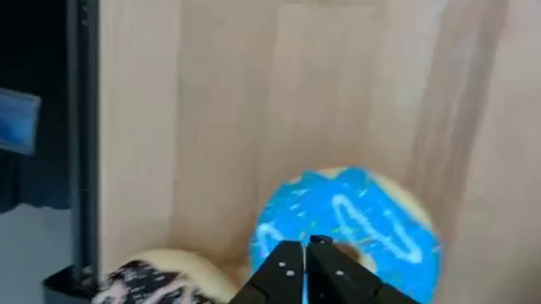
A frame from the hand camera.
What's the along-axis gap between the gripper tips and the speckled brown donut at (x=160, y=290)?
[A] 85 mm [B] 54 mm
[B]
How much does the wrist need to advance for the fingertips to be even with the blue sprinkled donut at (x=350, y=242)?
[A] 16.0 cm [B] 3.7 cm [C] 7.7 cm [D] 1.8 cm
[B]
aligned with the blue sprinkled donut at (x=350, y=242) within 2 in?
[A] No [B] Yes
[B]
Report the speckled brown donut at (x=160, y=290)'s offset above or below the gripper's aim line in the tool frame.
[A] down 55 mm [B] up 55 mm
[A]
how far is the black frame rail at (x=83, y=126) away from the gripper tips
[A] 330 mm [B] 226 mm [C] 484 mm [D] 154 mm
[D]
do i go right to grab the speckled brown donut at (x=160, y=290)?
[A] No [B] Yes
[A]
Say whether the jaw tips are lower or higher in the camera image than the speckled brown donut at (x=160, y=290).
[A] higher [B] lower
[A]
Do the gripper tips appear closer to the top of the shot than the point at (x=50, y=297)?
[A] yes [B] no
[A]
